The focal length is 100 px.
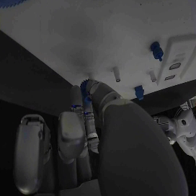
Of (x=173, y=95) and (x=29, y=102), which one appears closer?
(x=29, y=102)

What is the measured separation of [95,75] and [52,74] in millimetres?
66

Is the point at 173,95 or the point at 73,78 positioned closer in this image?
the point at 73,78

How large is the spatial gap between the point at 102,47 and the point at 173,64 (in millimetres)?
130

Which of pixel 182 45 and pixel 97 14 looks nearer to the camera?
pixel 97 14

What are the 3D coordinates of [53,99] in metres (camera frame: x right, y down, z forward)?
(-0.094, -0.001, 0.196)

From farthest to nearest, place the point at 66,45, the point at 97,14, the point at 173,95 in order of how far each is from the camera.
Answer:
1. the point at 173,95
2. the point at 66,45
3. the point at 97,14

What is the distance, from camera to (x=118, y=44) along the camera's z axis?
0.368ft

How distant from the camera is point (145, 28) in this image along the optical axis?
0.312 feet

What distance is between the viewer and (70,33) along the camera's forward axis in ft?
0.30

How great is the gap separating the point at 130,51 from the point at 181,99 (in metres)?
0.45

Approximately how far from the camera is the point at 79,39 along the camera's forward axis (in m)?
0.10

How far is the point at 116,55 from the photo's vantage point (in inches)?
4.99

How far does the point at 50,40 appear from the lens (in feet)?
0.30

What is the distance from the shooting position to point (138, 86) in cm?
20.4

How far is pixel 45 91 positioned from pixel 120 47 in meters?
0.14

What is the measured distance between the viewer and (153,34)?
0.10m

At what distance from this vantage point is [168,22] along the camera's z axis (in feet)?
0.28

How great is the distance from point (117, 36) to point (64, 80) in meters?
0.10

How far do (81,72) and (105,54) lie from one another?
4.1cm

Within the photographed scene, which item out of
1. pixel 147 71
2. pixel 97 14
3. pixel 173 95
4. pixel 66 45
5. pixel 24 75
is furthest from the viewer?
pixel 173 95

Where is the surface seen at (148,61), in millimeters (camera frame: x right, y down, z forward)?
(81, -51, 143)

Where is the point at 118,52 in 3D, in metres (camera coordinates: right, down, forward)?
(0.026, -0.049, 0.123)
